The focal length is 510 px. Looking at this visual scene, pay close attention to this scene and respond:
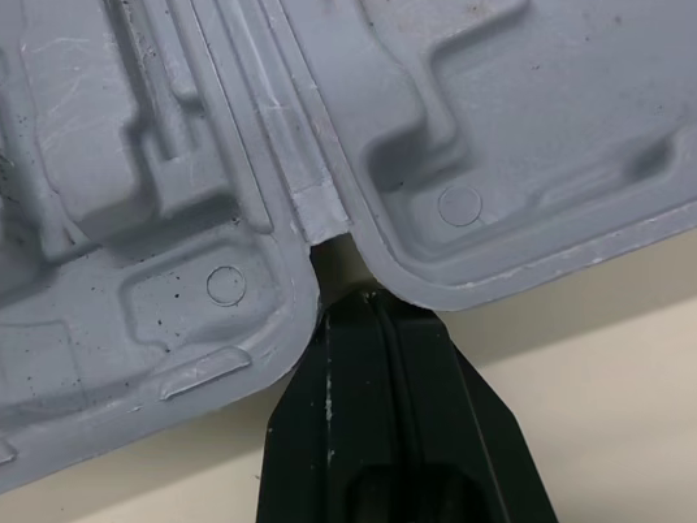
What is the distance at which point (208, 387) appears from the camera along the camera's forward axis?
7.8 centimetres

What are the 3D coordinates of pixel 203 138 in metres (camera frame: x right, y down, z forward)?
(-0.027, -0.023, 0.094)

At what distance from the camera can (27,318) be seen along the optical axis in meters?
0.10

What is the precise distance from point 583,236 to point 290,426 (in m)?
0.05

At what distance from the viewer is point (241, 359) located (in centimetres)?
7.7

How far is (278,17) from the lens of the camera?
9.3 cm

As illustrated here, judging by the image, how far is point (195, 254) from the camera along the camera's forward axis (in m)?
0.10

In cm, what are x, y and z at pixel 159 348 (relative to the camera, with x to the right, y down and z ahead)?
(-3.6, 1.7, 9.5)

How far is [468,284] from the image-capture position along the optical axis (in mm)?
78

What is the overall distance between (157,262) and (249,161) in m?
0.03

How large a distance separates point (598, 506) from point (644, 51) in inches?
3.50

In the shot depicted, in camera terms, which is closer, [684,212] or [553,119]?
[684,212]

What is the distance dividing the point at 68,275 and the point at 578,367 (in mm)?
106

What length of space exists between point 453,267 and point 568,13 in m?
0.06

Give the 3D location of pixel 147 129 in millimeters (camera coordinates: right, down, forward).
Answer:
(-39, -25, 97)

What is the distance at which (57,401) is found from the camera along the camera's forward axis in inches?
3.79

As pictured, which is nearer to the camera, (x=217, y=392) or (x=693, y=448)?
(x=217, y=392)

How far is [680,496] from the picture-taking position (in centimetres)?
9.8

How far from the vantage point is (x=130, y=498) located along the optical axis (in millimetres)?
102

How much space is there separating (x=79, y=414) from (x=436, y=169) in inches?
2.91
